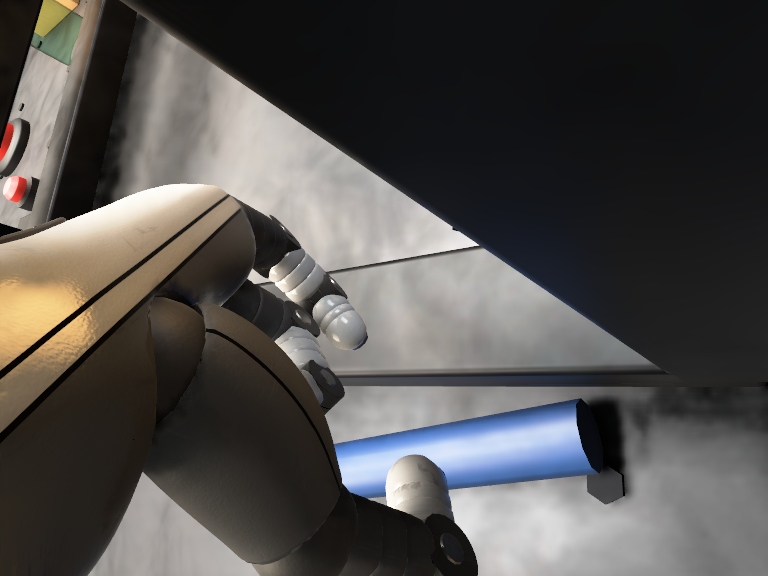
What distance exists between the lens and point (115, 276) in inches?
3.02

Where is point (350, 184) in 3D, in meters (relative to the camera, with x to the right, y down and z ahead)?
(-0.023, -0.071, 0.363)

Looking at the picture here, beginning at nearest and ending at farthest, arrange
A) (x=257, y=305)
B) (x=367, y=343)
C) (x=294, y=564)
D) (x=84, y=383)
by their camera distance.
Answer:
(x=84, y=383), (x=294, y=564), (x=257, y=305), (x=367, y=343)

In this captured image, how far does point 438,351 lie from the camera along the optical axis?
0.779 ft

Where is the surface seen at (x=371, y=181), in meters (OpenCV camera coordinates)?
(-0.008, -0.071, 0.351)

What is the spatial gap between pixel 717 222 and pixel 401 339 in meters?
0.20

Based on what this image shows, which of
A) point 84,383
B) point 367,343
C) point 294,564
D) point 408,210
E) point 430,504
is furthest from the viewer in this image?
point 408,210

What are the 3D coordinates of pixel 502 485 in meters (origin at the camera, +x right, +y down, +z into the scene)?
(0.055, 0.092, 0.247)

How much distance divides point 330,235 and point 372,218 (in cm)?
3.7

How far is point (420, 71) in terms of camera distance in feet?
0.13

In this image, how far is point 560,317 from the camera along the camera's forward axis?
0.21 meters

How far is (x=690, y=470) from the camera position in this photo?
0.20 meters

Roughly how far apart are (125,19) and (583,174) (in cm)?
79.9

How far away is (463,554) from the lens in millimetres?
120

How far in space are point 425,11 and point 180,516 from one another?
42.2cm

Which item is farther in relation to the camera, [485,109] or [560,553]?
[560,553]

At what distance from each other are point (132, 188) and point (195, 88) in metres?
0.13

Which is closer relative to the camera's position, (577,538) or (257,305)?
(257,305)

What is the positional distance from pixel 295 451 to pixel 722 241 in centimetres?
7.0

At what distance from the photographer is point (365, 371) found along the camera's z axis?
0.854ft

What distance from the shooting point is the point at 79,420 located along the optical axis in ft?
0.20

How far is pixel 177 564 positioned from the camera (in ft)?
1.22

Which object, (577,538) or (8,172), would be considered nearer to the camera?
(577,538)
